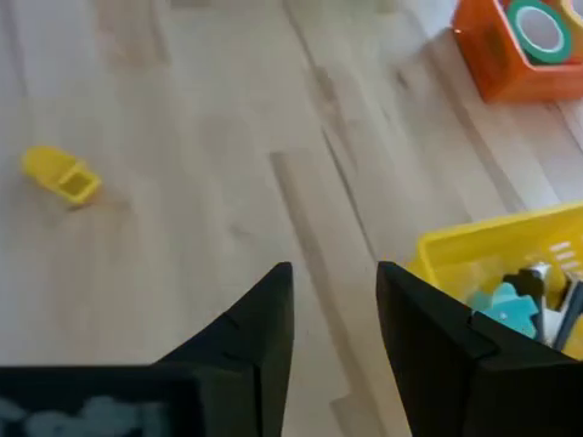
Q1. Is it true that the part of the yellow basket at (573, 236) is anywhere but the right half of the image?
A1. No

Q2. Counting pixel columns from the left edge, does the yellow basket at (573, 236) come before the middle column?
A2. No

